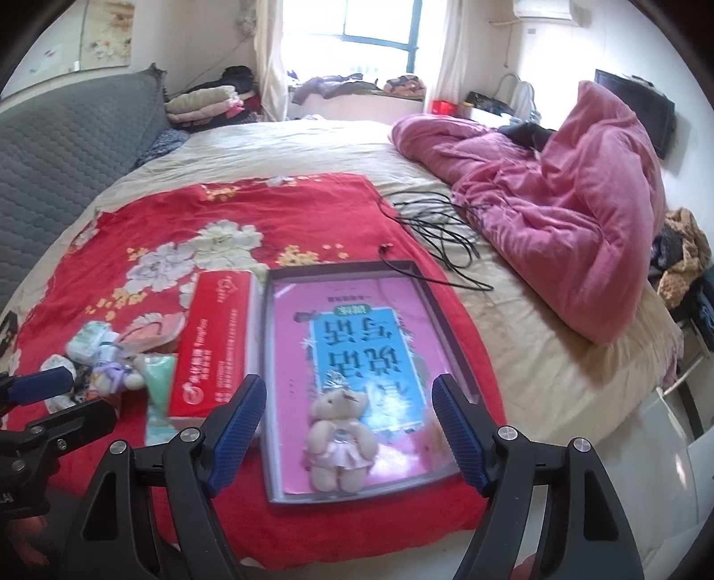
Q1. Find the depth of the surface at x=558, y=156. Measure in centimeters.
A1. Approximately 41.2 cm

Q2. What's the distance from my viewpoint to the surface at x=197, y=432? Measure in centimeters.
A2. Approximately 7.2 cm

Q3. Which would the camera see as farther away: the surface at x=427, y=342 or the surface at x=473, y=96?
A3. The surface at x=473, y=96

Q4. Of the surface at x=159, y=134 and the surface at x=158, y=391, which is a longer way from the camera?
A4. The surface at x=159, y=134

